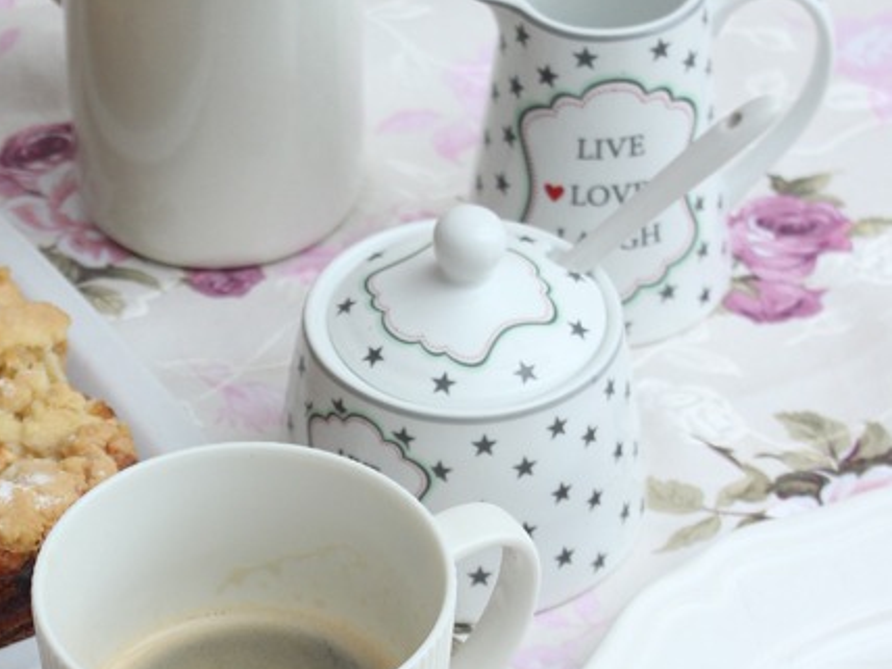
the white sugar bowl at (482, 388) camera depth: 77.9 cm
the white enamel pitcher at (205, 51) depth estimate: 88.6 cm
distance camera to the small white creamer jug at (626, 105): 86.2 cm
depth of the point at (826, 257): 93.5 cm
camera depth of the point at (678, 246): 88.6 cm
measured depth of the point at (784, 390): 88.9 cm
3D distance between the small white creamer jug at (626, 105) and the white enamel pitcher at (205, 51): 10.9 cm
